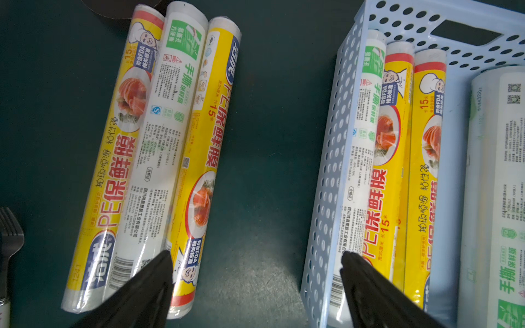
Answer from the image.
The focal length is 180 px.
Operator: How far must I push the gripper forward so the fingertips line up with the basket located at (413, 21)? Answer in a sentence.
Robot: The fingertips would draw level with the basket located at (413, 21) after a forward move of 16.5cm.
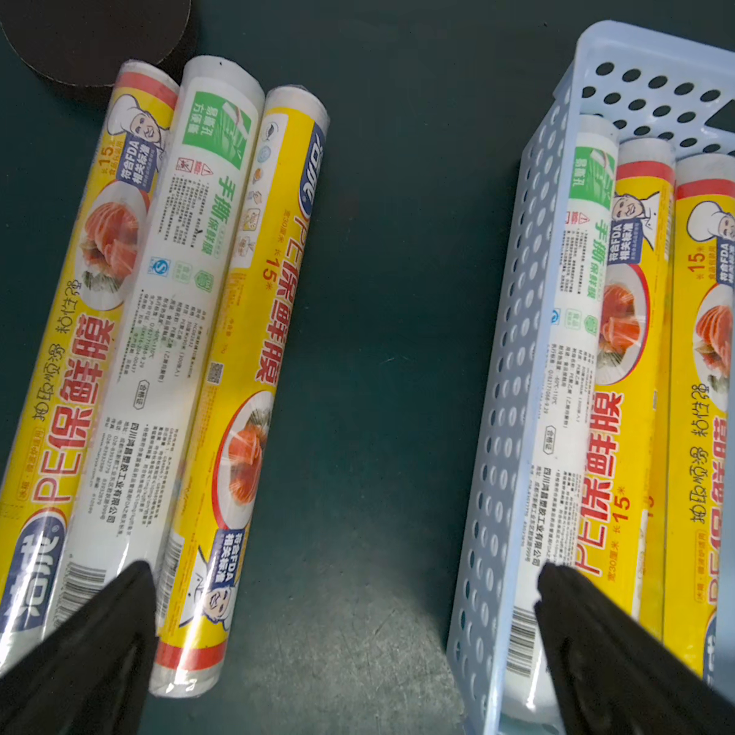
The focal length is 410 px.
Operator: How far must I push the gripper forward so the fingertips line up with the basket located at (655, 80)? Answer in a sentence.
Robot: The fingertips would draw level with the basket located at (655, 80) after a forward move of 19.0cm.
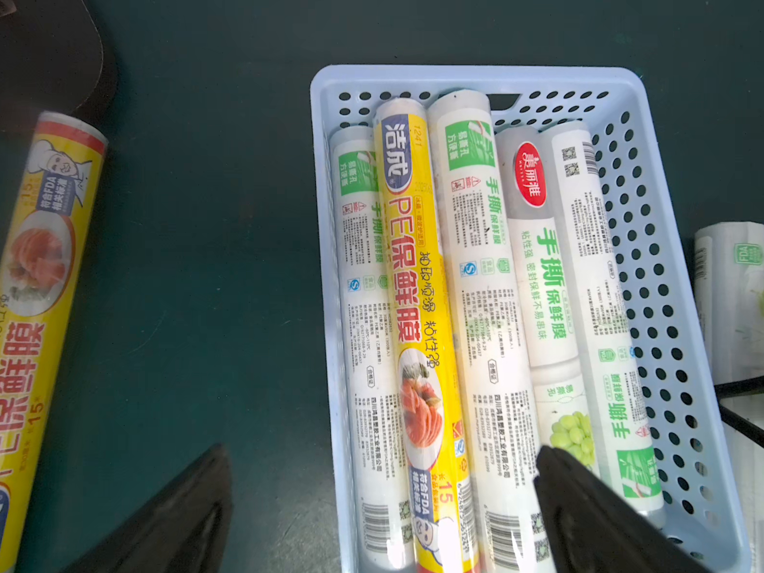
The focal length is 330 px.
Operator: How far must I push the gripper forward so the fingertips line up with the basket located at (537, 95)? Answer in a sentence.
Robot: The fingertips would draw level with the basket located at (537, 95) after a forward move of 22.1cm.
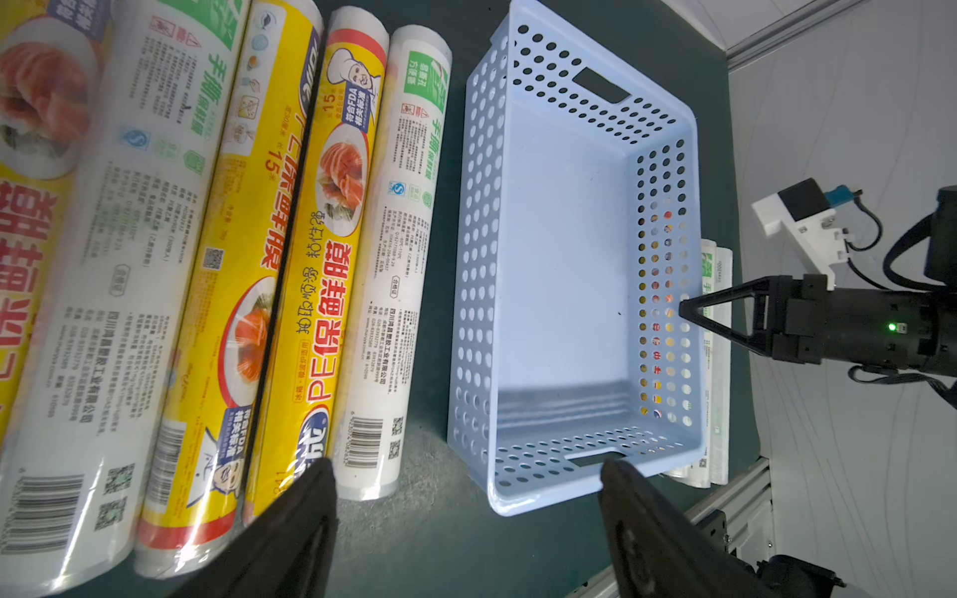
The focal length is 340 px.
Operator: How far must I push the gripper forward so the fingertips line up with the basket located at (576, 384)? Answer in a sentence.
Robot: The fingertips would draw level with the basket located at (576, 384) after a forward move of 21.4cm.
